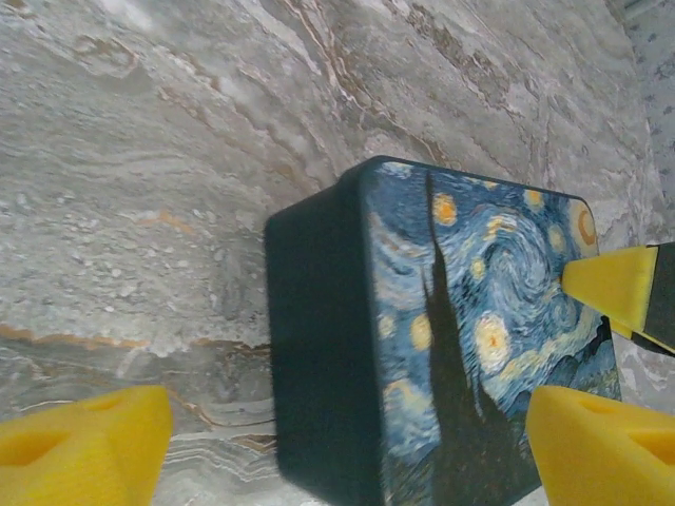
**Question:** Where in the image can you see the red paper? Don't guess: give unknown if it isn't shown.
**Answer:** unknown

**Question:** Depth estimate for the surface at (158, 447), please.
**Answer:** 9.0 centimeters

**Question:** painted box visible?
**Answer:** yes

